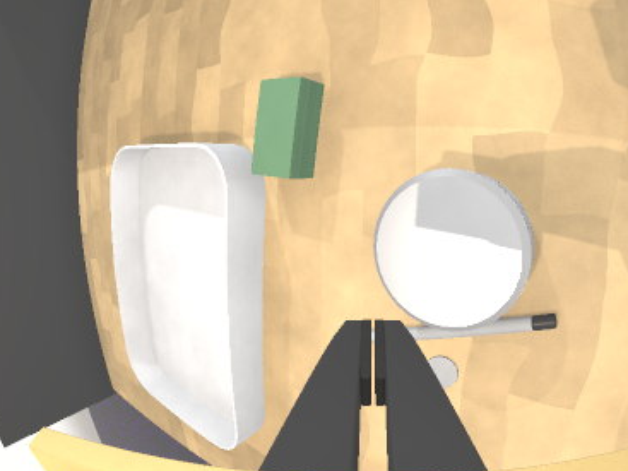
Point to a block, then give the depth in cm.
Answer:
(286, 127), 23.6 cm

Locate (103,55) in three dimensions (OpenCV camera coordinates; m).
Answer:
(-0.322, -0.275, 0.460)

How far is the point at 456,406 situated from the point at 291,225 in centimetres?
17.4

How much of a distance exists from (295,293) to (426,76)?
18.1cm

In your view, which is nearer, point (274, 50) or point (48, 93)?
point (274, 50)

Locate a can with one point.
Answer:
[454,249]

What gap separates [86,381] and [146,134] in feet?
1.547

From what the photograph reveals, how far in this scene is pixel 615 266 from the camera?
0.492ft

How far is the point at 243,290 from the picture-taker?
0.287 meters

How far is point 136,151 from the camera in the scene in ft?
1.220

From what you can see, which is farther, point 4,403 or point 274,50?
point 4,403

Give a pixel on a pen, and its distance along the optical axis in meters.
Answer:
[497,327], 0.186 meters

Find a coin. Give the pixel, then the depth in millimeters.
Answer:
[444,370], 216 millimeters

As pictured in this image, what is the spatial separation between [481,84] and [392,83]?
0.055 m

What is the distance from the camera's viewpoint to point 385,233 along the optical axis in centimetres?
19.3

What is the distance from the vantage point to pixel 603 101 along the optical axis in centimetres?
14.4

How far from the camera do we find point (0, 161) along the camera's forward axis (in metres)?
0.434

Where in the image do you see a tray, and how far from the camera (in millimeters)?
(189, 281), 365 millimeters

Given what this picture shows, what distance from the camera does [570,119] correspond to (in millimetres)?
157

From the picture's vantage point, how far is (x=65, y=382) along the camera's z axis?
0.533 m

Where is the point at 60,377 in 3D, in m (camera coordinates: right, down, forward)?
(-0.462, 0.227, 0.525)
